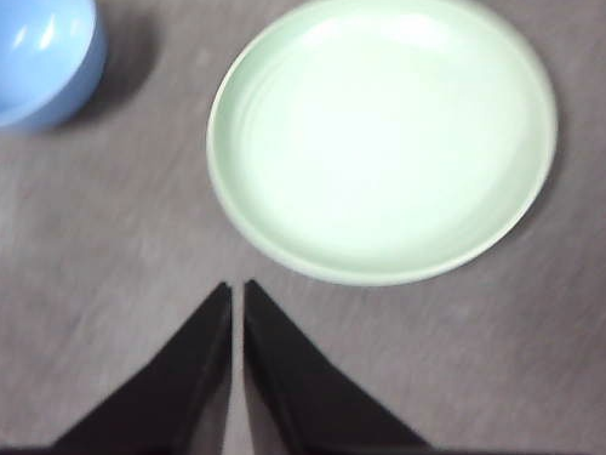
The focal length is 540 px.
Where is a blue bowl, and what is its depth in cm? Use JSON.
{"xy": [21, 49], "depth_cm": 45.6}
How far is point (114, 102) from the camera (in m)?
0.42
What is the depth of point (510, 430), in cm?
27.0
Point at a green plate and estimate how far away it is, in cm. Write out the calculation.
Pixel: (383, 132)
Endpoints: (206, 135), (556, 135)
Apparent size = 556 − 206 = 350 px
True size ≈ 20.3 cm
Distance = focal length × true size ÷ apparent size = 540 × 20.3 ÷ 350 = 31.3 cm
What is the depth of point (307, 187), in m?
0.35
